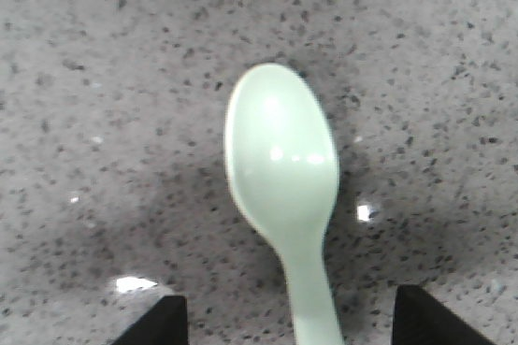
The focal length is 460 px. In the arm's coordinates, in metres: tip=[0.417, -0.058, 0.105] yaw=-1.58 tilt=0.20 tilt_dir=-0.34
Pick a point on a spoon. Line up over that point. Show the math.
Spoon: at (281, 161)
Where the gripper would land: (283, 290)
Offset right in the image ≈ -0.001 m
Offset up in the image ≈ 0.039 m
Image right, in the arm's axes = (cos(yaw), sin(yaw)) = (cos(-1.58), sin(-1.58)) = (-0.009, -1.000)
Image up, in the arm's axes = (-sin(yaw), cos(yaw)) = (1.000, -0.009)
Move = offset right × image right + offset up × image up = -0.001 × (-0.009, -1.000) + 0.039 × (1.000, -0.009) = (0.039, 0.001) m
New position = tip + move = (0.417, -0.058) + (0.039, 0.001) = (0.456, -0.057) m
Distance to move = √(0.039² + 0.001²) = 0.039 m
Lined up before the move (within 0.02 m)? 0.039 ≥ 0.02, so no
